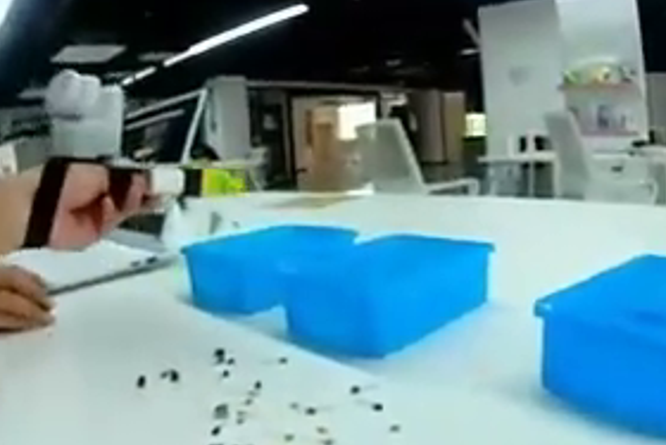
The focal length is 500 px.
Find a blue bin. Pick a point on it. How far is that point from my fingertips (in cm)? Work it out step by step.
Where the fingertips would meet: pixel (402, 433), depth ≈ 12.8 cm
Blue bin: pixel (384, 296), depth ≈ 34.7 cm
Ahead = object depth - fingertip depth = 34.7 - 12.8 = 21.9 cm
Right of the fingertips ≈ 0.5 cm
Down from the fingertips ≈ -0.8 cm
Total distance = √(ahead² + right² + down²) = √(21.9² + 0.5² + (-0.8)²) = 21.9 cm
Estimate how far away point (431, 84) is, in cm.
506.5
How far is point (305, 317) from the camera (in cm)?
39.3
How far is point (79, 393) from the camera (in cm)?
29.9
